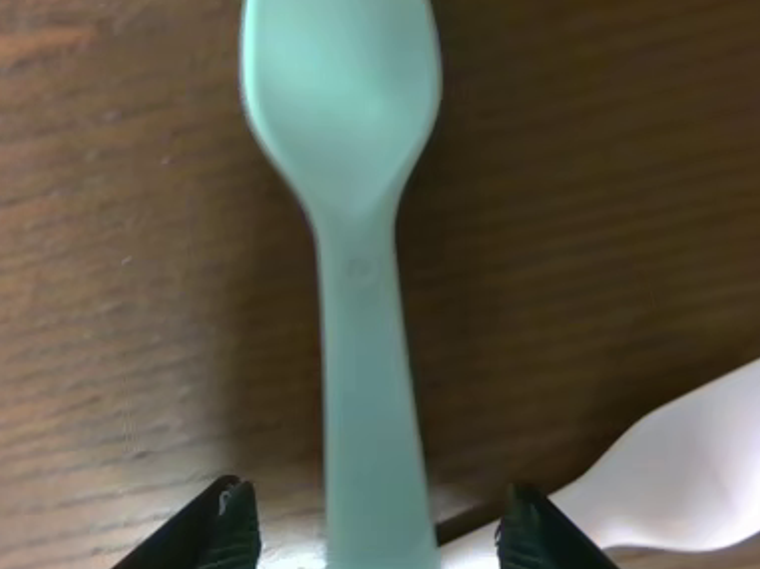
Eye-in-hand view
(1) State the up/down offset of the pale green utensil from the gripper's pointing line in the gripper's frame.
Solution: Up: 65 mm.
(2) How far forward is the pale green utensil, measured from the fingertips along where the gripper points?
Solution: 44 mm.
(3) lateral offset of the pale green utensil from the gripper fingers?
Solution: Left: 5 mm.
